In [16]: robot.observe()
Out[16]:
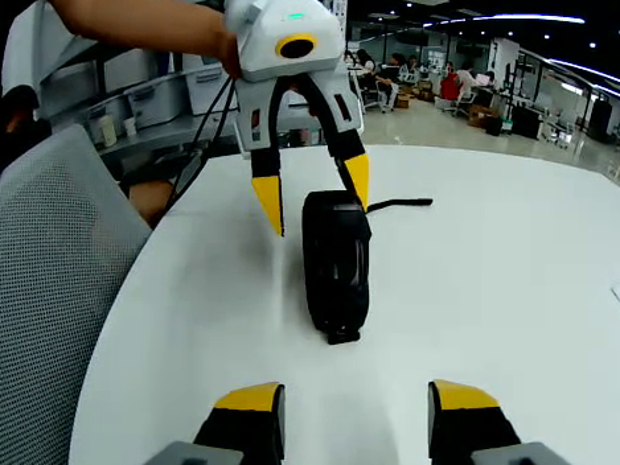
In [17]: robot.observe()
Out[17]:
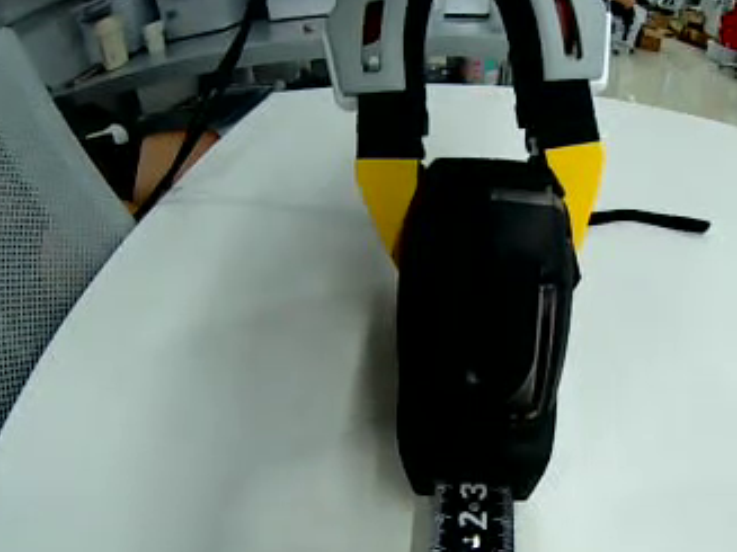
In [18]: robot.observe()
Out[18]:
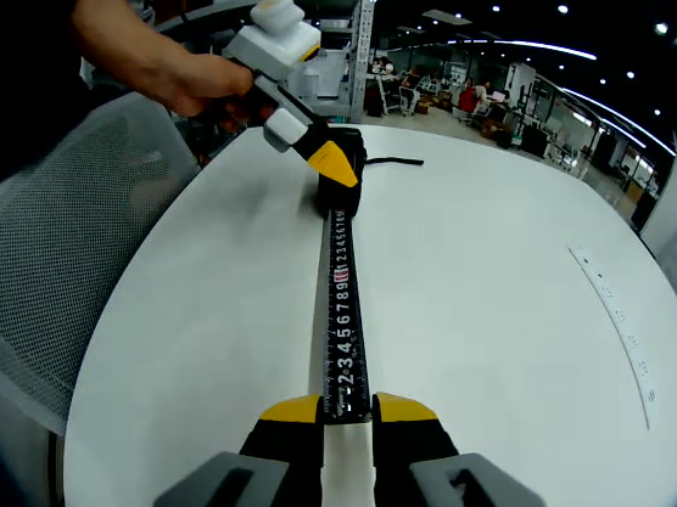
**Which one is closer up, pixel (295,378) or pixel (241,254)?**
pixel (295,378)

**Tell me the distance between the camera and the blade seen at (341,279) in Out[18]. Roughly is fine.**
7 inches

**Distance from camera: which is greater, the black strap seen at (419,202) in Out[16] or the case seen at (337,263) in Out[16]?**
the black strap

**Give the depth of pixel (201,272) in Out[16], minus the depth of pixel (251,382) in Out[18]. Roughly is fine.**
5 inches

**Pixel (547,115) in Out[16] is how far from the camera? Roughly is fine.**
137 inches

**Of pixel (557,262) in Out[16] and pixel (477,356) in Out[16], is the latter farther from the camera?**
nope

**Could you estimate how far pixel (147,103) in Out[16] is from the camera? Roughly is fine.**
44 inches

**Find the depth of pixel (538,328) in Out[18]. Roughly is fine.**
7 inches

